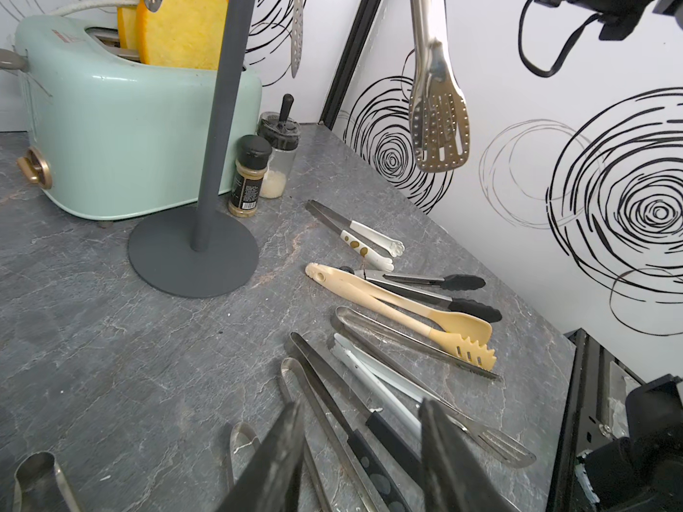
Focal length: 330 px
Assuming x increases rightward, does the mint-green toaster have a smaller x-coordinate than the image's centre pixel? Yes
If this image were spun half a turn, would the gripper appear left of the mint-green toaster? Yes
